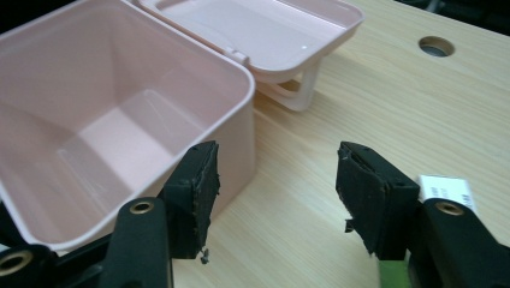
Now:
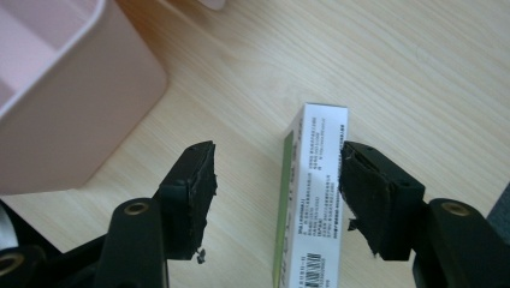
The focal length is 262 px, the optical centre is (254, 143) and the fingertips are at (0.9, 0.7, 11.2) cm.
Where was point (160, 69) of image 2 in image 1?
[254, 156]
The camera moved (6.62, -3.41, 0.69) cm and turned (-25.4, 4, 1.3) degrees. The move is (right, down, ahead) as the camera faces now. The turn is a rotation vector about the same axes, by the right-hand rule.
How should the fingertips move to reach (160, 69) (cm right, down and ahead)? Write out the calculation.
In image 1: (254, 156)
Lens distortion: small
With the camera's turn undone = (254, 156) rotated by (25.4, -4, -1.3) degrees = (234, 34)
Parallax in x = 234 - 160 = 74 px
Pixels from centre = 234 - 254 = -20 px
Depth = (focal length * move right - pixels from centre * move ahead) / parallax = (262 * 6.62 - (-20) * 0.69) / 74 = (1734.44 - (-13.8)) / 74 = 1748.24 / 74 = 23.6 cm
Right of the camera = (x - centre x) * depth / focal length = (160 - 254) * 23.6 / 262 = -8.5 cm
Down from the camera = (y - centre y) * depth / focal length = (69 - 143) * 23.6 / 262 = -6.7 cm
From the fingertips = (right, down, depth) - fingertips = (-8.5, -6.7, 23.6) - (0.9, 0.7, 11.2) = (-9.4, -7.4, 12.4) cm
Is that point where the fingertips would close? no
